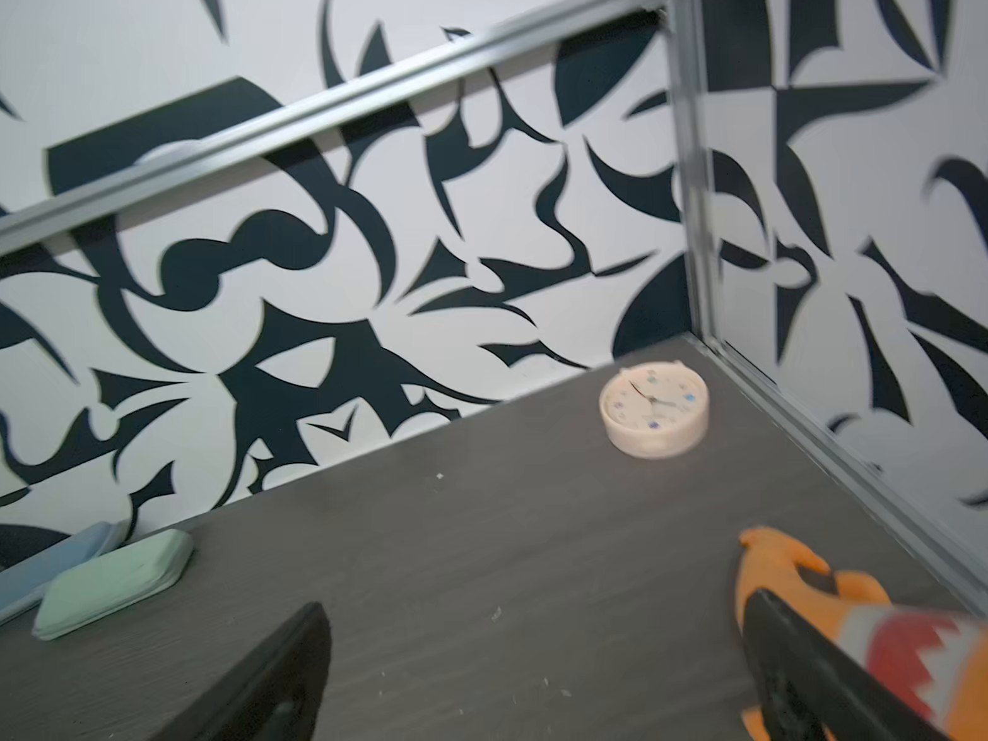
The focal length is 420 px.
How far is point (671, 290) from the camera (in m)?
0.651
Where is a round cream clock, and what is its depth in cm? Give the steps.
Pixel: (654, 408)
Endpoints: (601, 417), (709, 404)
Span in pixels = √((709 − 601)² + (417 − 404)²) = 109 px
Real span ≈ 12.2 cm
Depth = focal length × real span ÷ span in pixels = 420 × 12.2 ÷ 109 = 47.0 cm
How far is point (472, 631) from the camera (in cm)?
37.5
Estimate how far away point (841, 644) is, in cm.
23.1
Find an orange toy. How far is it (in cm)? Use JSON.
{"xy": [976, 672], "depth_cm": 19.7}
